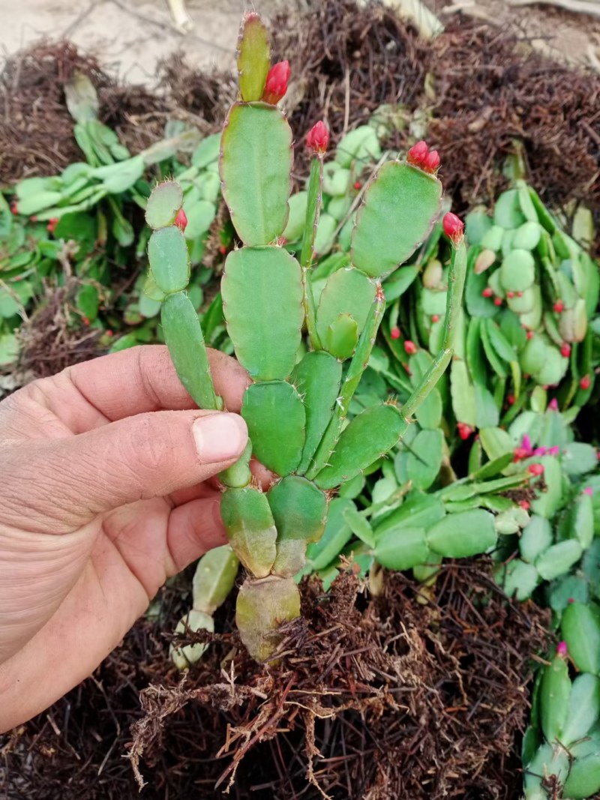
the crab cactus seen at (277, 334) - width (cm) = 7.9
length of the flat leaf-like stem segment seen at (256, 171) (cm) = 3.7
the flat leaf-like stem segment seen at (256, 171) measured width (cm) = 1.8
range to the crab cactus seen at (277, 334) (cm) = 25.7
